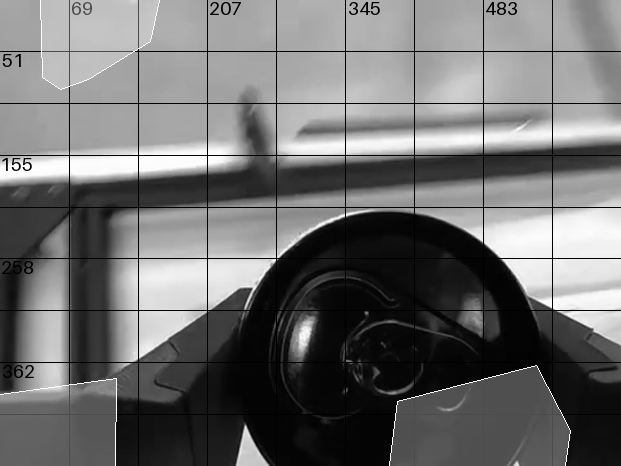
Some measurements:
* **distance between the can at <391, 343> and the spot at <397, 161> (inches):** 9.4
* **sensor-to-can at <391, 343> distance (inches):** 3.1
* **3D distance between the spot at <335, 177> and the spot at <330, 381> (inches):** 8.8
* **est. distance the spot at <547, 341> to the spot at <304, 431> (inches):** 1.8
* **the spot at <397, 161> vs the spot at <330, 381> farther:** spot at <397, 161>
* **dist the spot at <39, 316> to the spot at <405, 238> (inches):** 10.2
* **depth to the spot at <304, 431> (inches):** 3.0
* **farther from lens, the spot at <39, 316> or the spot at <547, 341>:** spot at <39, 316>
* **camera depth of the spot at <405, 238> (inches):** 3.2
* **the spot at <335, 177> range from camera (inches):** 11.5
